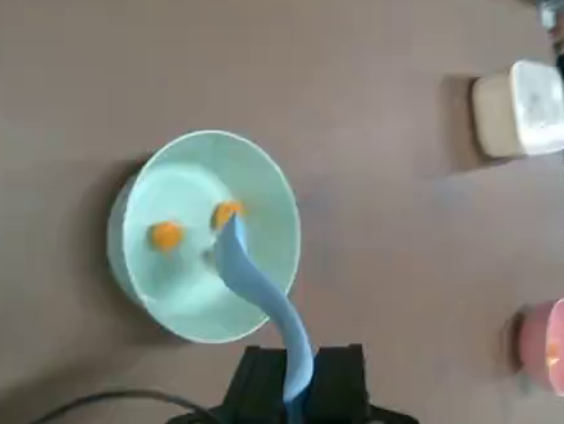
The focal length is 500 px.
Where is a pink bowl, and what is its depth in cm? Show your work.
Location: (549, 373)
Opposite edges: (549, 301), (549, 390)
Span in pixels = 390 - 301 = 89 px
Real span ≈ 11.7 cm
Depth = focal length × real span / span in pixels = 500 × 11.7 / 89 = 65.7 cm
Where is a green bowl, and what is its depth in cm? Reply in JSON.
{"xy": [201, 171], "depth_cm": 31.4}
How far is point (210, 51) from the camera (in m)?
0.337
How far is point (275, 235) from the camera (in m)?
0.328
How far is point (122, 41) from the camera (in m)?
0.289
